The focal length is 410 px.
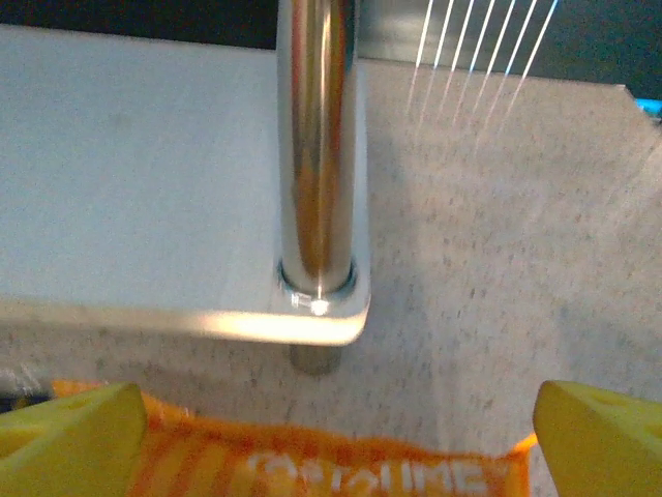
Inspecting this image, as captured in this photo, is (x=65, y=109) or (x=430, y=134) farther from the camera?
(x=430, y=134)

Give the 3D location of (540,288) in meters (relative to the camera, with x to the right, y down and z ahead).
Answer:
(0.123, 0.021, 0.238)

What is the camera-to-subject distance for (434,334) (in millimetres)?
213

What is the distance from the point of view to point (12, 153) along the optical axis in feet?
0.613

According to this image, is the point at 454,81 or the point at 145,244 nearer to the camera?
the point at 145,244

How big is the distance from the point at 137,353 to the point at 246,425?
0.261ft

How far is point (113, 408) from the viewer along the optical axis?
82 mm

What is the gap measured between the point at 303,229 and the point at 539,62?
397 millimetres

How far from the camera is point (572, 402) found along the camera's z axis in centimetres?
7.9

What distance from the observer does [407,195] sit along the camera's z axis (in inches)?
11.13

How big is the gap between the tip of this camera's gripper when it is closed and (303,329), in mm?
50

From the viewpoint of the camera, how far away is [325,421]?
0.182 m

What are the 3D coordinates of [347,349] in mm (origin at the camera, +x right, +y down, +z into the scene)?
(7, 49, 205)

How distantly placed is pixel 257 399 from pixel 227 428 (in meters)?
0.038

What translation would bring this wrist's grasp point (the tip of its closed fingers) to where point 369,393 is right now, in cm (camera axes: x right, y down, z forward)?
(1.6, 3.2, 9.8)

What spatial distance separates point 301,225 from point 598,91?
16.51 inches

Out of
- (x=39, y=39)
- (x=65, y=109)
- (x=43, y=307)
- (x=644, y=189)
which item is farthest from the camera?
(x=644, y=189)

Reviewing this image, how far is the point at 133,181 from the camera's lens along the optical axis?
0.179 metres

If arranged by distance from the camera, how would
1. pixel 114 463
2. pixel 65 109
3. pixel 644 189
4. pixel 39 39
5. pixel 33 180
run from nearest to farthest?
1. pixel 114 463
2. pixel 33 180
3. pixel 65 109
4. pixel 39 39
5. pixel 644 189

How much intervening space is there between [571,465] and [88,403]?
0.318ft

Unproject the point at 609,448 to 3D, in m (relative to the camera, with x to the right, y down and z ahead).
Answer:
(0.048, 0.034, 0.069)

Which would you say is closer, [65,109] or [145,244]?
[145,244]

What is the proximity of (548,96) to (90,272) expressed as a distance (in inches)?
16.31

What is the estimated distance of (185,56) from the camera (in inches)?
10.01

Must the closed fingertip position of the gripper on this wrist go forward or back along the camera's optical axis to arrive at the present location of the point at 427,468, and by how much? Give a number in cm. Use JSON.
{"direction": "forward", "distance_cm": 4.1}

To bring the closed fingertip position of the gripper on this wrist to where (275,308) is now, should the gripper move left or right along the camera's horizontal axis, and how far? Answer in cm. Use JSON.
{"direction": "left", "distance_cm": 2.1}

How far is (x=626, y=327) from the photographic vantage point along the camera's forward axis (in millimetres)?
223
